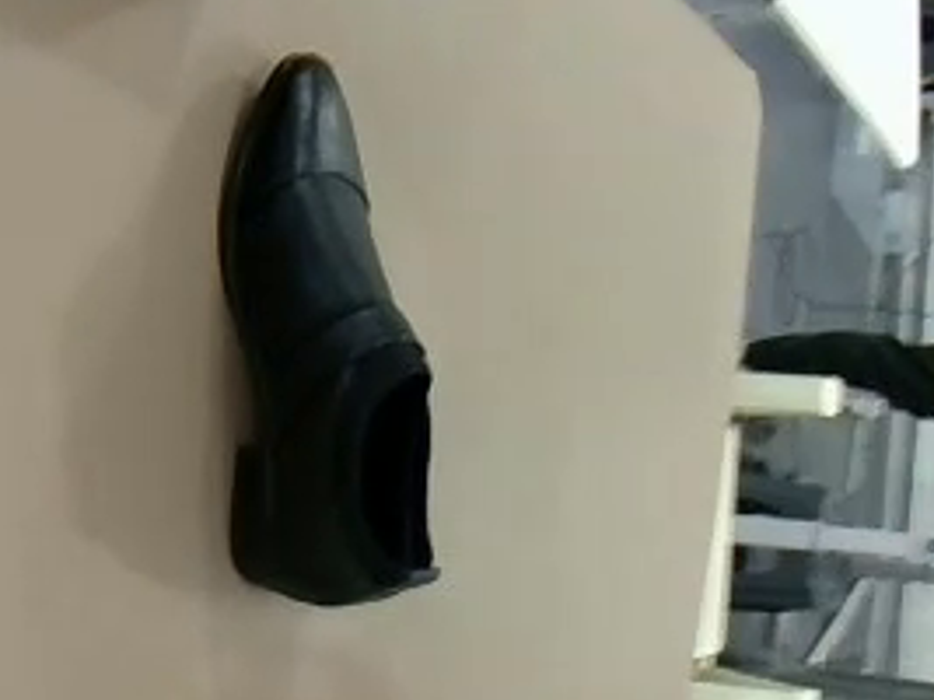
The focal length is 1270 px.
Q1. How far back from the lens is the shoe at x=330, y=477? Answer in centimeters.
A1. 58.0cm

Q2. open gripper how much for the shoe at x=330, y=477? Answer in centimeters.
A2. 8.5cm

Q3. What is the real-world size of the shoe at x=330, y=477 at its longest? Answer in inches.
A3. 10.6in

